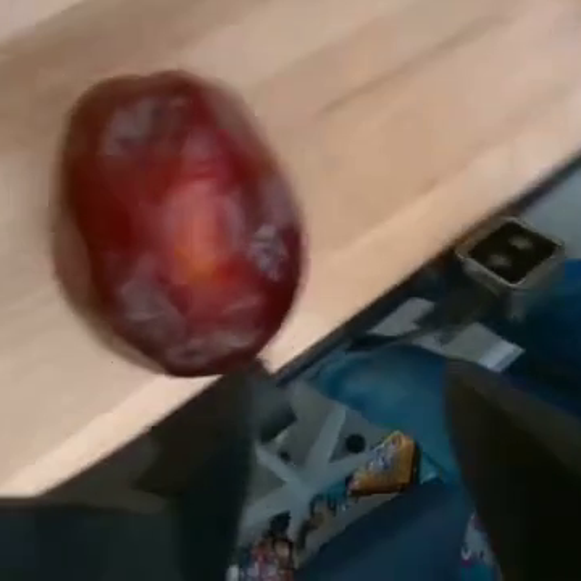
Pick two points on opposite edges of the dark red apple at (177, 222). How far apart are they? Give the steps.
Physical size ~ 5.9 cm
Endpoints: (78, 252), (290, 190)
Apparent size = sqrt((290 - 78)**2 + (252 - 190)**2) = 221 px
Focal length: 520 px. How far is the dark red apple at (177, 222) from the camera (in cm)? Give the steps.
Distance from the camera = focal length * physical size / apparent size = 520 * 5.9 / 221 = 13.9 cm
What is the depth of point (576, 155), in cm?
34.0
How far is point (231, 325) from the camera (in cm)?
14.3
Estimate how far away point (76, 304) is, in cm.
15.1
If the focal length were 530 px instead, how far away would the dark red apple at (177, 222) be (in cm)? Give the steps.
Distance from the camera = focal length * physical size / apparent size = 530 * 5.9 / 221 = 14.1 cm
